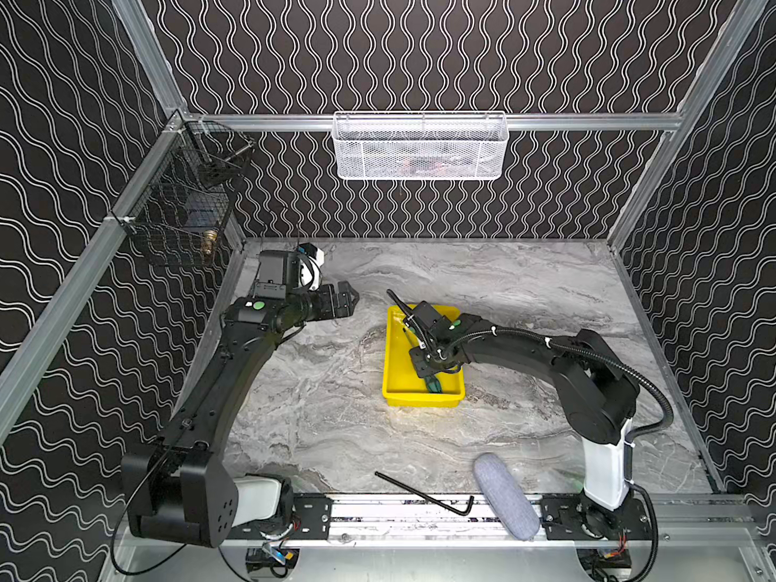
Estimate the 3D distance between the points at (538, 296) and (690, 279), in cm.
34.8
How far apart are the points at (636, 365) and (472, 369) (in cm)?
40.4
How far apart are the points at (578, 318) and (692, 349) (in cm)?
25.4
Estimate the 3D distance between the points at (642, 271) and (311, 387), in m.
0.965
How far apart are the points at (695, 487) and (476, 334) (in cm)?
59.7
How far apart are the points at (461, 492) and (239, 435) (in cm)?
48.9
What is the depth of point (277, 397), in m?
0.916
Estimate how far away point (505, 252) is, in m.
1.207
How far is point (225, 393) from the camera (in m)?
0.468
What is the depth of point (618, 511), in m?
0.636
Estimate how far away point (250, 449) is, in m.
0.846
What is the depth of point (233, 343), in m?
0.520
